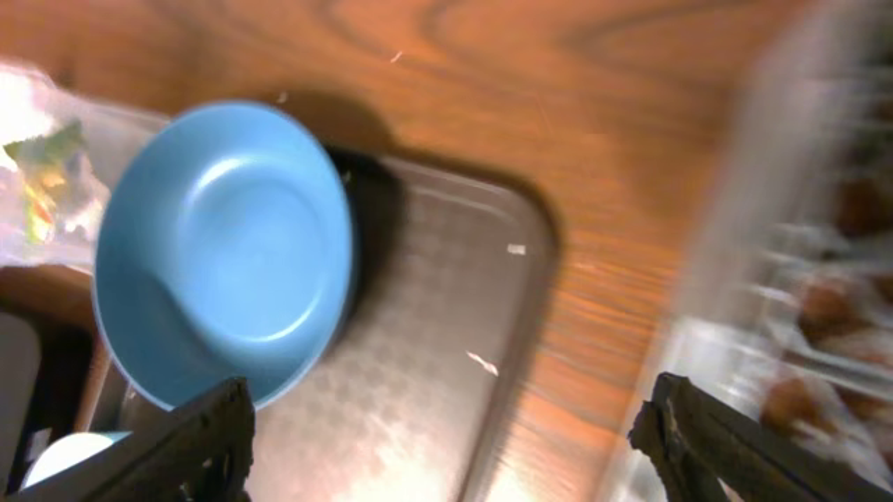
To line up with the bowl at x=225, y=272, the gripper must shift left.
To line up with the brown tray at x=383, y=431, the gripper must shift left.
The brown tray at x=383, y=431 lies at roughly 29.4 cm from the camera.
